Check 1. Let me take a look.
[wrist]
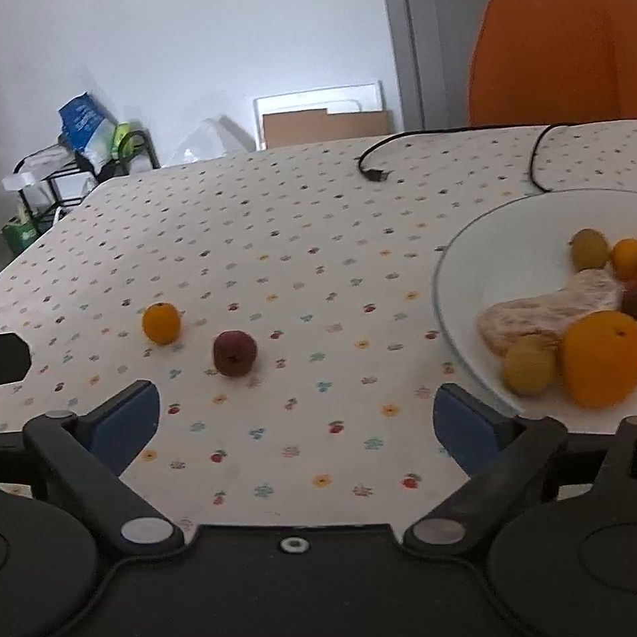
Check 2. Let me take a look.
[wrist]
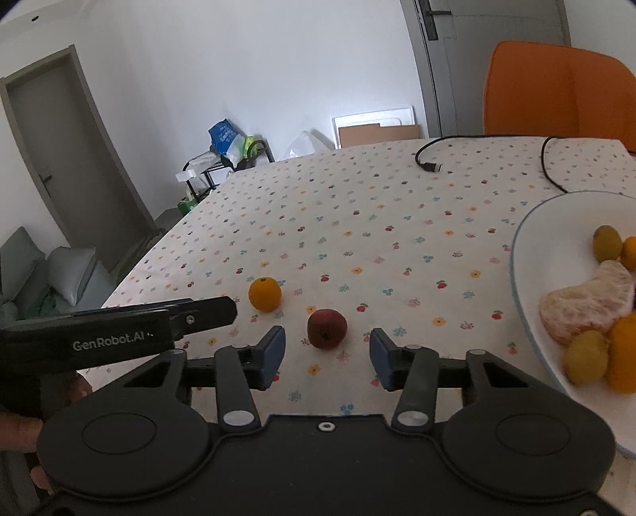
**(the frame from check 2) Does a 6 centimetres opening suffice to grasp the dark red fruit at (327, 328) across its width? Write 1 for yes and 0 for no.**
1

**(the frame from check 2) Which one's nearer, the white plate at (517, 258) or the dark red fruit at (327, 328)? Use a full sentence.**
In the depth comparison of the white plate at (517, 258) and the dark red fruit at (327, 328), the closer one is the white plate.

